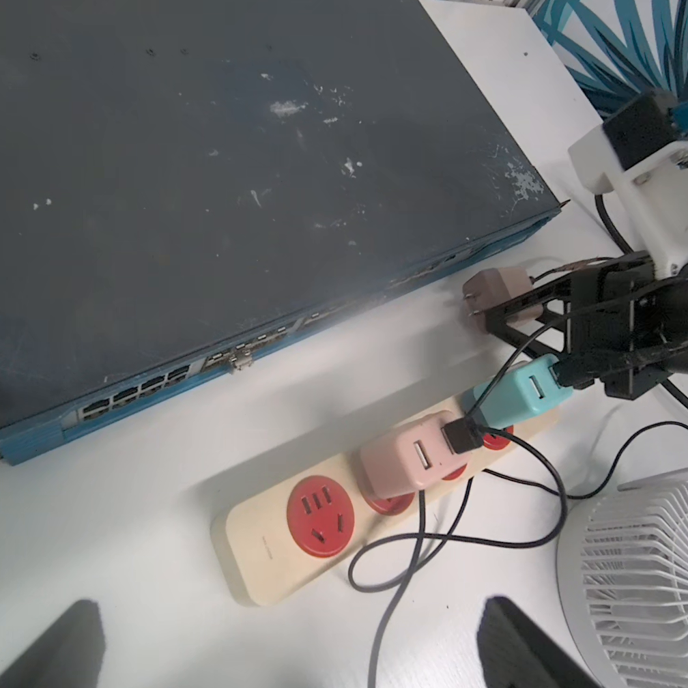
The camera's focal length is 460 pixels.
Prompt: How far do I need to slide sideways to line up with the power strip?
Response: About 0.3 inches to the left.

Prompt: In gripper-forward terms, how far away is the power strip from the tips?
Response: Approx. 3.4 inches.

